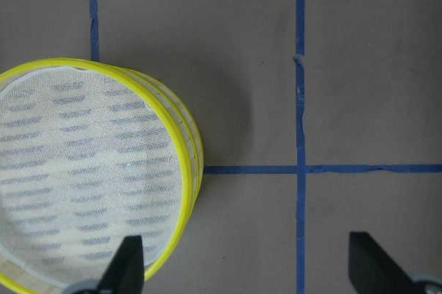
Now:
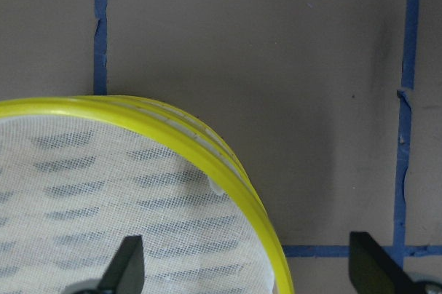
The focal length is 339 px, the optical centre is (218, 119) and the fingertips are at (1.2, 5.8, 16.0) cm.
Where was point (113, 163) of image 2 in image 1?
[95, 98]
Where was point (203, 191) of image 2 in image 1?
[146, 113]
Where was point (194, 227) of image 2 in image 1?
[142, 134]
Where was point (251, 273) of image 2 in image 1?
[176, 161]
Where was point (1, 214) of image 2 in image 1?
[35, 129]
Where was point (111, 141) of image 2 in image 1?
[93, 85]
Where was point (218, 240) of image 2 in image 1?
[156, 141]
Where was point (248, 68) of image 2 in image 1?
[192, 46]
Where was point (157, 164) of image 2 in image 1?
[119, 98]
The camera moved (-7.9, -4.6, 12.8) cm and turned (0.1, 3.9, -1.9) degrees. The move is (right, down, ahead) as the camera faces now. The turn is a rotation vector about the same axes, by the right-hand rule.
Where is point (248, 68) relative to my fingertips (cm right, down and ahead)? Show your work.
In image 1: (192, 46)
Lens distortion: small
Corrected for the turn = (192, 46) rotated by (-0.1, -3.9, 1.9) degrees = (171, 45)
Disparity in x = 171 - 248 = -77 px
Pixels from centre = 171 - 218 = -47 px
Depth = (focal length * move right - pixels from centre * move ahead) / disparity = (339 * (-7.9) - (-47) * 12.8) / (-77) = (-2678.1 - (-601.6)) / (-77) = -2076.5 / (-77) = 27.0 cm
Right of the camera = (x - centre x) * depth / focal length = (248 - 218) * 27.0 / 339 = 2.4 cm
Down from the camera = (y - centre y) * depth / focal length = (68 - 119) * 27.0 / 339 = -4.1 cm
Offset = (right, down, depth) - fingertips = (2.4, -4.1, 27.0) - (1.2, 5.8, 16.0) = (1.2, -9.9, 11.0) cm
Would closing now pinch that exact spot? no
